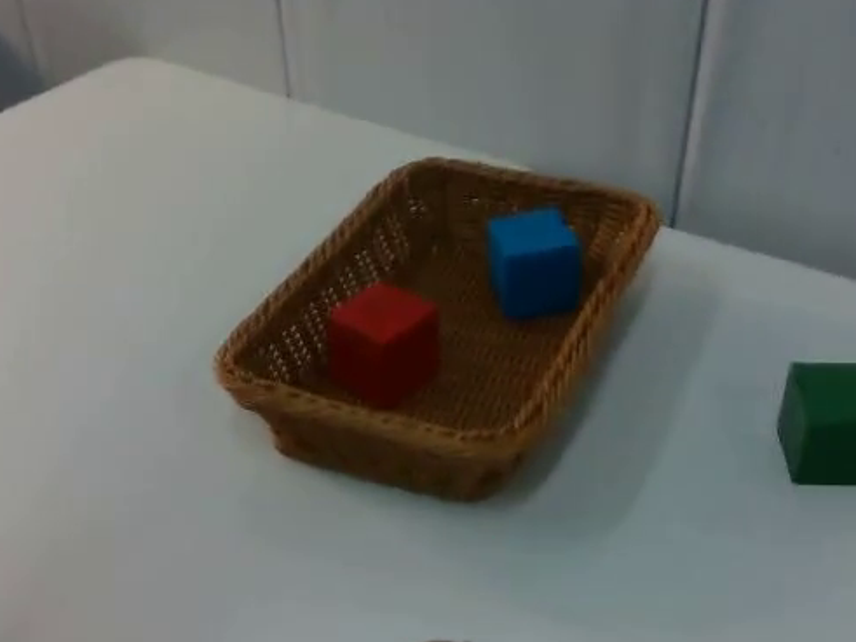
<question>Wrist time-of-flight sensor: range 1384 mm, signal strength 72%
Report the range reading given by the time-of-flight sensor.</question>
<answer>1384 mm</answer>
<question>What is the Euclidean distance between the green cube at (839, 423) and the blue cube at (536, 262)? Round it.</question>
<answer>8 inches.</answer>
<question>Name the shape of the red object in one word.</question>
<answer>Cube</answer>
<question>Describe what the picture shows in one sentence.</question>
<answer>A brown wicker basket holding a red cube and a blue cube sits on a white table, with a green block partly visible to its right.</answer>
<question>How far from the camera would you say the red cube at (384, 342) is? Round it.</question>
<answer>24 inches.</answer>
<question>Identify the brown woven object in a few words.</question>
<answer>A wicker basket</answer>
